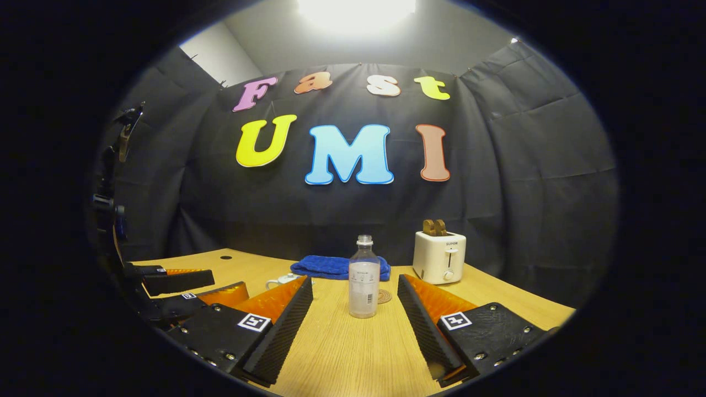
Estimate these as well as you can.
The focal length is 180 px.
Please determine how far apart pixel x=226, y=232 and the coaster at pixel x=384, y=297 are. No need to be exact.
Answer: About 74 centimetres.
If I'm looking through this camera, how far away is the coaster at pixel x=384, y=297? No need to be exact.
Answer: About 37 centimetres.
Report the point-to-point distance between pixel x=282, y=290 and pixel x=274, y=244. No need to be exact.
Answer: About 65 centimetres.
I need to know which of pixel x=282, y=290 and pixel x=226, y=232 is farther from the camera.
Answer: Pixel x=226, y=232.
depth from camera for pixel x=465, y=216
No need to be exact.
Answer: About 66 centimetres.
Can you tell how far pixel x=405, y=196 is from the camera? No need to be exact.
Answer: About 67 centimetres.
Find the distance between pixel x=376, y=152 and the camera. No need to be exact.
Answer: About 69 centimetres.
At what distance from the camera does pixel x=274, y=244 appear? No need to be exact.
Answer: About 67 centimetres.
